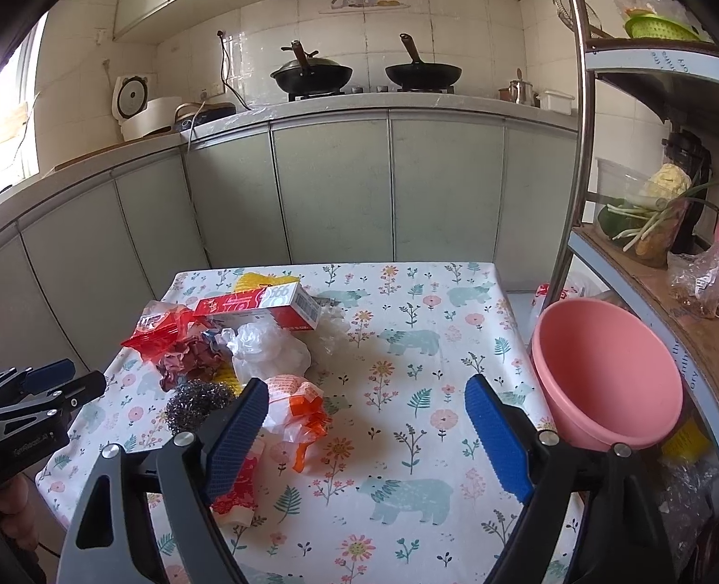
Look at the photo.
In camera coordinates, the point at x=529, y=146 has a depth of seven hundred eighty-eight millimetres.
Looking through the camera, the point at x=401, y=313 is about three hundred thirty-seven millimetres away.
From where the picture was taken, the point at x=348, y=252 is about one thousand seventy-seven millimetres away.
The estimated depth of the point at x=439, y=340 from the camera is two hundred ninety-six millimetres.
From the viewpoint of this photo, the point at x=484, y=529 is one hundred thirty millimetres away.
